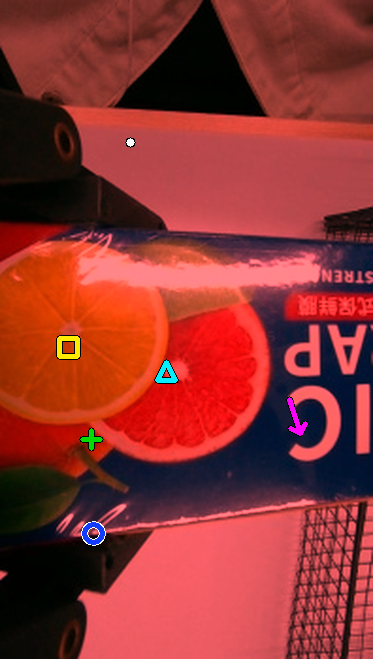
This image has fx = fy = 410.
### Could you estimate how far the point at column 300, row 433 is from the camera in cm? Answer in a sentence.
I'd estimate 8.1 centimeters.

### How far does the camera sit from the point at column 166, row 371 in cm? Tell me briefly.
Around 7.3 centimeters.

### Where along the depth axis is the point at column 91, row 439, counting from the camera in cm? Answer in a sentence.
The point at column 91, row 439 sits about 6.9 centimeters away.

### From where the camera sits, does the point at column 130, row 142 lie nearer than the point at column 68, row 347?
No

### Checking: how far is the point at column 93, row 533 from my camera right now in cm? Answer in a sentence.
The camera is 7.0 centimeters from the point at column 93, row 533.

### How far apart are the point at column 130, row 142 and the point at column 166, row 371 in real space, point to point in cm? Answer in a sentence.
My estimate is 22.4 centimeters.

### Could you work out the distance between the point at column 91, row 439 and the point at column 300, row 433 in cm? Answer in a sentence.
It's about 4.0 centimeters.

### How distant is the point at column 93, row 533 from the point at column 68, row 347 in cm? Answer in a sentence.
It comes to 3.2 centimeters.

